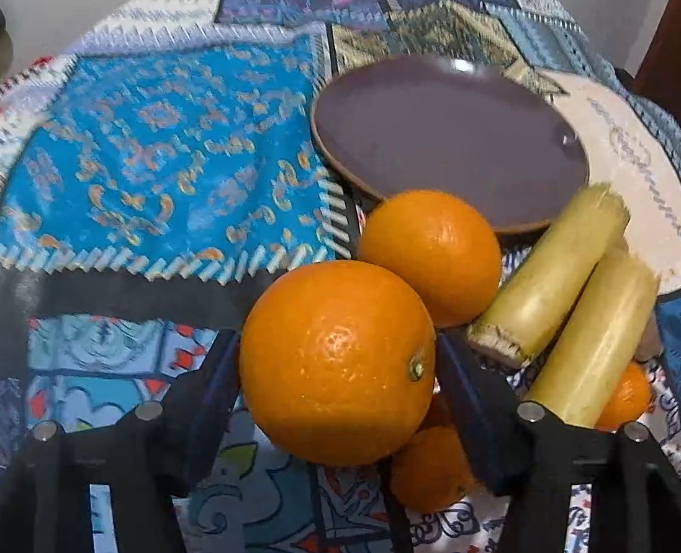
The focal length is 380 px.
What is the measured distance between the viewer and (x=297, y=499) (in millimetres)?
131

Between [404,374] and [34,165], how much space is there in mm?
237

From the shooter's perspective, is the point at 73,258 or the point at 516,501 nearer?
the point at 516,501

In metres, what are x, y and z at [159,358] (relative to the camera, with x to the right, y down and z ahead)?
(-0.077, 0.037, 0.149)

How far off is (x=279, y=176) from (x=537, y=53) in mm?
391

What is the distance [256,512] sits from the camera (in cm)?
12.4

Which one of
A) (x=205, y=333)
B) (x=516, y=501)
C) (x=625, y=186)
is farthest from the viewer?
(x=625, y=186)

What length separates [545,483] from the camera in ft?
0.186

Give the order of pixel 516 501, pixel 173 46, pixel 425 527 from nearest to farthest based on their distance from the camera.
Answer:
pixel 516 501 → pixel 425 527 → pixel 173 46

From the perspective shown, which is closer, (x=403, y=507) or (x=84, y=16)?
(x=403, y=507)

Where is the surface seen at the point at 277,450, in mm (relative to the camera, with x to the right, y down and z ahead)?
(-25, 71, 141)

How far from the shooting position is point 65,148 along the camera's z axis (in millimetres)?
184

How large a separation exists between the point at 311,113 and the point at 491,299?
160mm

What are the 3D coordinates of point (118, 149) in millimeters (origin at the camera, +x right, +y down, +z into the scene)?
(-140, -76, 201)

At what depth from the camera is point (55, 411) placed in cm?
13.8

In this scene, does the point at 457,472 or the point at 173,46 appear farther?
the point at 173,46

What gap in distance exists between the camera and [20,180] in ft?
0.546

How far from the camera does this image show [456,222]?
14.4 cm

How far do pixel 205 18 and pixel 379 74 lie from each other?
0.707ft

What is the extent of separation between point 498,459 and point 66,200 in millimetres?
235

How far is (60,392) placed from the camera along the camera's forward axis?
138 millimetres

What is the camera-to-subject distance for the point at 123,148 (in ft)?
0.664

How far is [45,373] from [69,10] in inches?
53.57
